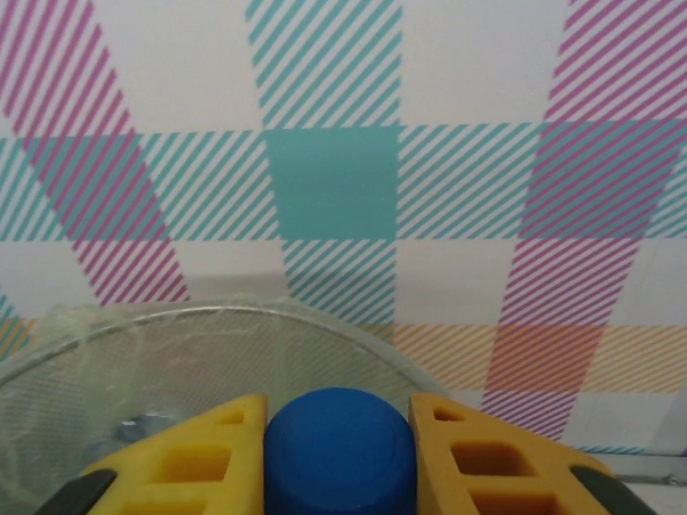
Query: Where along the depth axis is the surface at (460,258), counting from the camera?
Result: 34.2 cm
Query: Please tell me the depth of the surface at (65,93) as seen from the camera.
Result: 28.0 cm
Query: Could you figure out which of the blue-capped bottle @ (338,452) and the surface at (518,278) is farther away?
Result: the surface at (518,278)
Query: the depth at the surface at (483,238)?
Result: 33.0 cm
Query: How far from the camera would you say the surface at (300,294) is?
Result: 37.3 cm
Query: How much distance separates the camera from the surface at (670,259)?
Result: 33.3 cm
Query: Estimate depth: the surface at (566,303).
Result: 36.4 cm
Query: how far is it the blue-capped bottle @ (338,452) to the surface at (300,294)
Result: 29.8 cm
